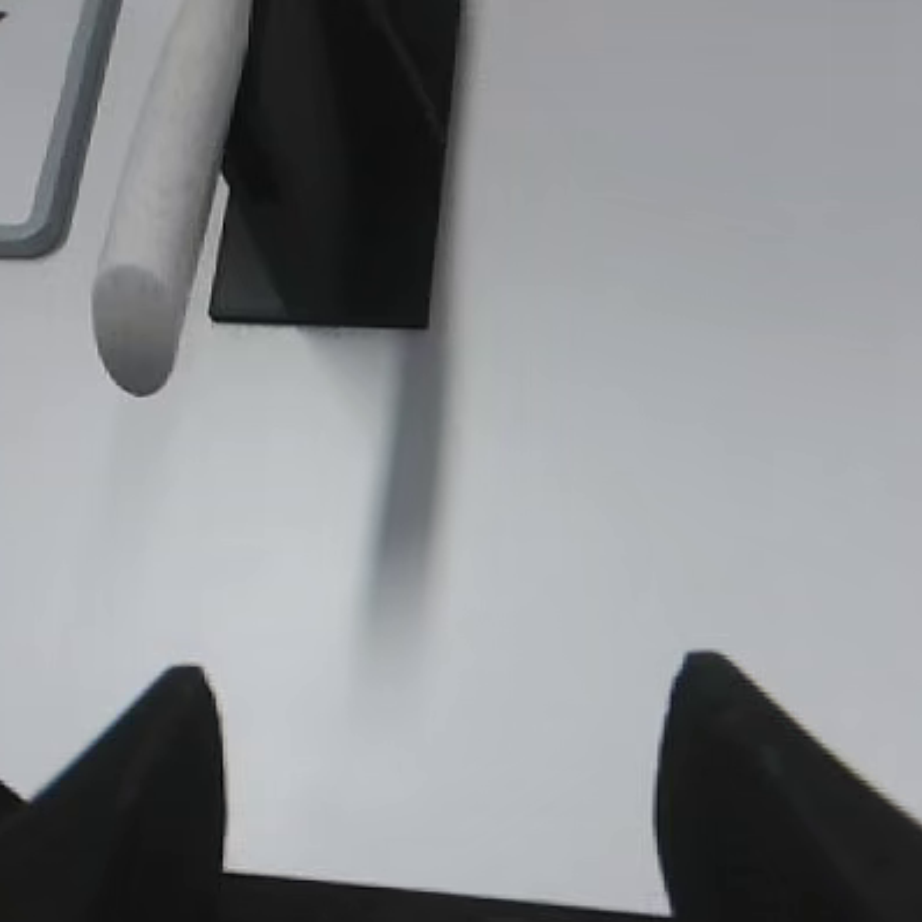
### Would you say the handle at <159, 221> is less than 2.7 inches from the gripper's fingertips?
no

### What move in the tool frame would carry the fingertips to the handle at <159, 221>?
left: 2.3 inches, up: 1.1 inches and forward: 6.0 inches

